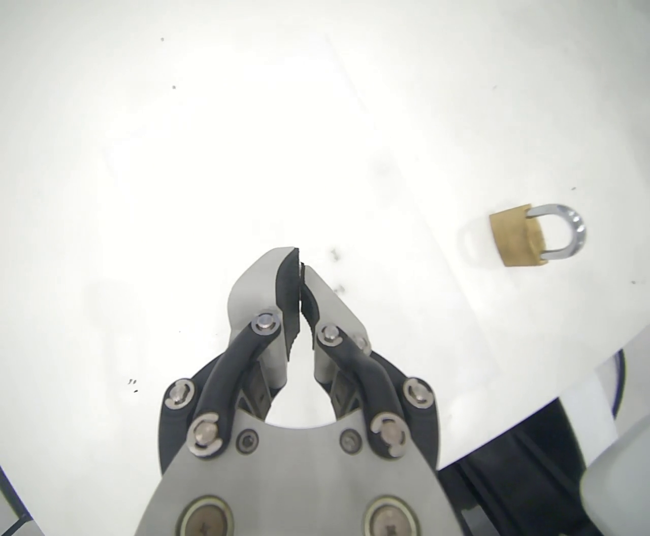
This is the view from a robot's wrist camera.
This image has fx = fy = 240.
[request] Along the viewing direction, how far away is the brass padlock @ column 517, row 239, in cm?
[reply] 17.3
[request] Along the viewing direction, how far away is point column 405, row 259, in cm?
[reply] 19.4
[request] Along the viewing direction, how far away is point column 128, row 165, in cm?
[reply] 18.5
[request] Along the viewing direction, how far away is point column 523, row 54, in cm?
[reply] 19.5
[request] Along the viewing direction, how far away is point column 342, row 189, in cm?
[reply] 19.1
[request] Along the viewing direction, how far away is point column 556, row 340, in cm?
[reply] 19.7
